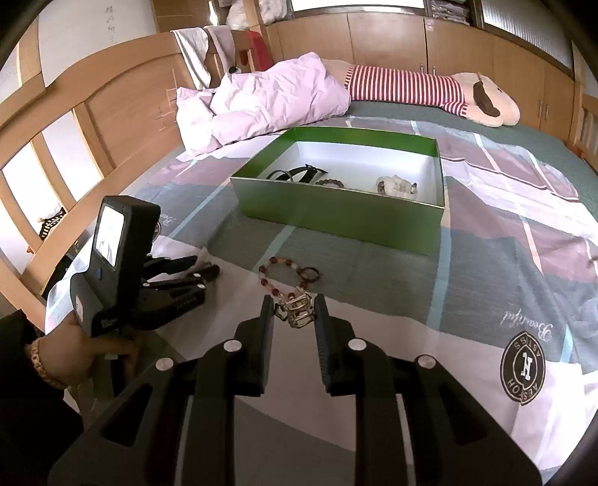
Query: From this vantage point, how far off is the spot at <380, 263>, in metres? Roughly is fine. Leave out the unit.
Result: 0.25
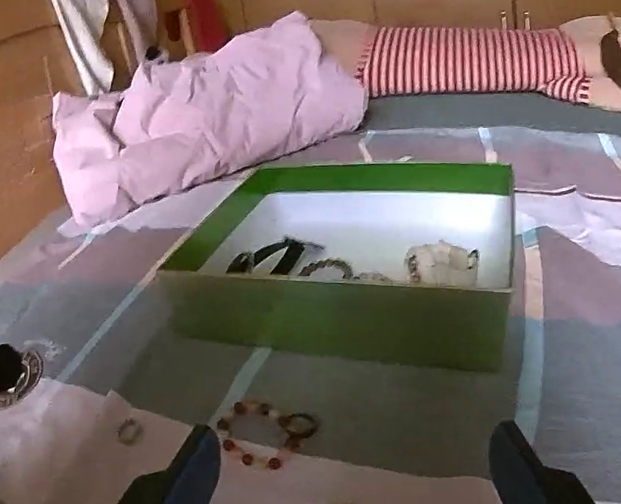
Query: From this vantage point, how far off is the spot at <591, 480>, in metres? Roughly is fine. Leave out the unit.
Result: 0.20
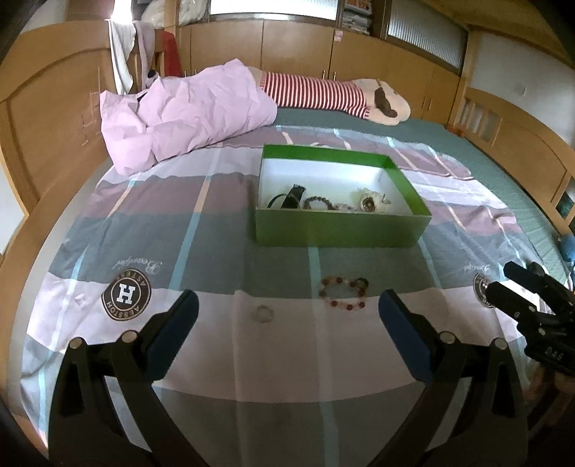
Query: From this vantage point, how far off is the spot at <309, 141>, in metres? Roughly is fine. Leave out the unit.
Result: 0.61
